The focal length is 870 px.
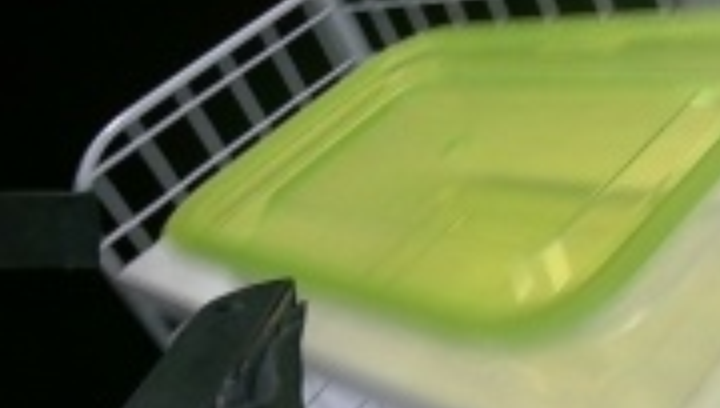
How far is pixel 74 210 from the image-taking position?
0.937ft

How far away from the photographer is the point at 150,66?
1.040 meters

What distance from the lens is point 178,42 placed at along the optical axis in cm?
105.1

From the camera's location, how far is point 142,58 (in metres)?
1.034
